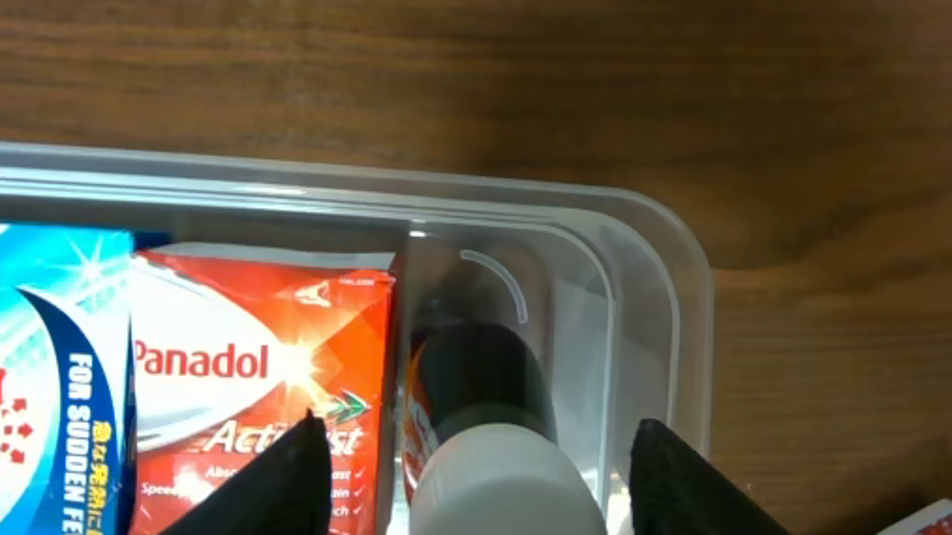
how much to nudge the hand left or right for the container seen at (445, 216) left: 0.5 inches
If you want to line up with the white-and-blue Panadol box seen at (8, 323), is it a left or a right move? left
Check whether the white cap seen at (509, 530) sits less than 2 inches away from the jaw tips. Reply YES or NO. YES
Camera-to-container seen at (445, 216) range? 7.6 inches
